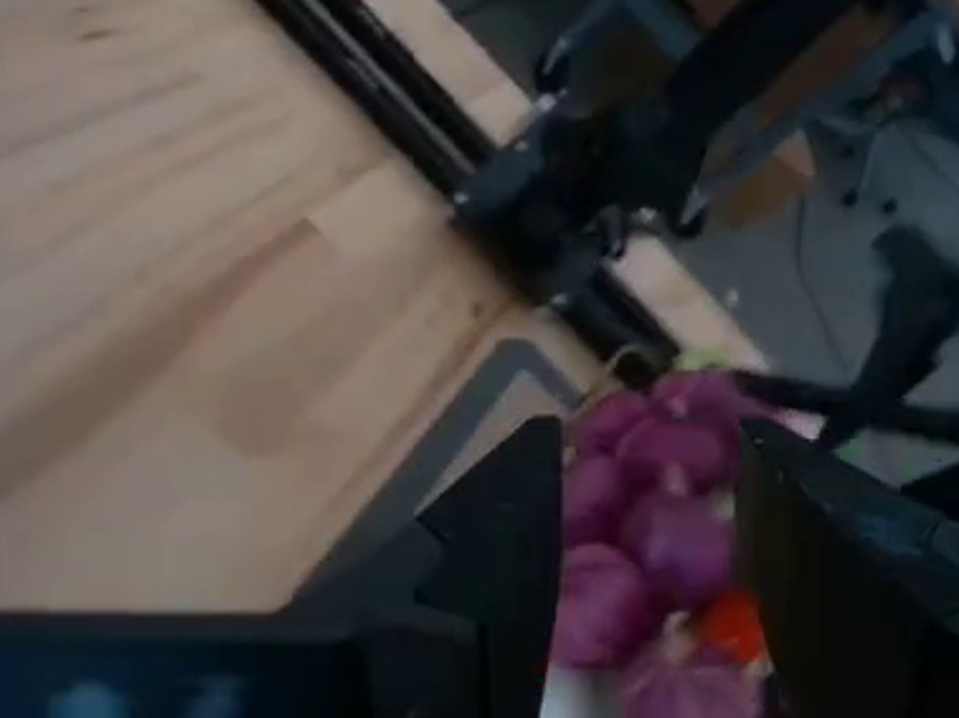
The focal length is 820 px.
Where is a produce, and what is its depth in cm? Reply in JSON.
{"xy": [607, 622], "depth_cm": 31.1}
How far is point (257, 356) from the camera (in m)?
0.478
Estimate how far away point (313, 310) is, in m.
0.520
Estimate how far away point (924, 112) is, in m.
3.500
